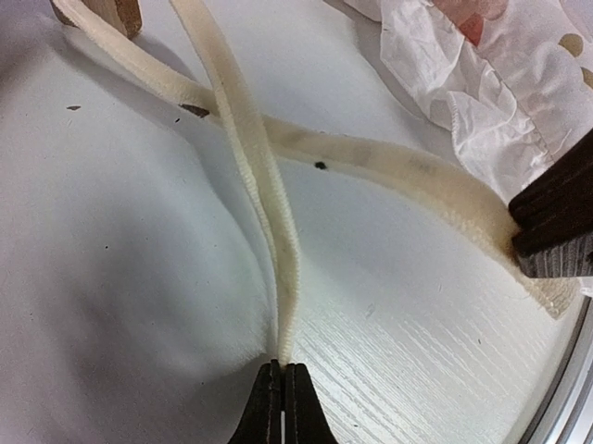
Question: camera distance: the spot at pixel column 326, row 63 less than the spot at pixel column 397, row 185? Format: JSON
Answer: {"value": false}

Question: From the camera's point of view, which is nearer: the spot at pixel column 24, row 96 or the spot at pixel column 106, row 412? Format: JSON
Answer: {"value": "spot at pixel column 106, row 412"}

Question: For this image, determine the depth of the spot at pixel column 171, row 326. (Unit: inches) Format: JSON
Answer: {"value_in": 3.9}

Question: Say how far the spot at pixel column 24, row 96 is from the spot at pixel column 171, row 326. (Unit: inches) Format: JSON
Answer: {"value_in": 5.9}

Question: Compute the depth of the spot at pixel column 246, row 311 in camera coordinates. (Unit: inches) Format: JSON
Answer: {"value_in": 4.1}

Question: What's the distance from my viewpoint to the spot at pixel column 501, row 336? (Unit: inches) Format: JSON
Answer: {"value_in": 4.4}

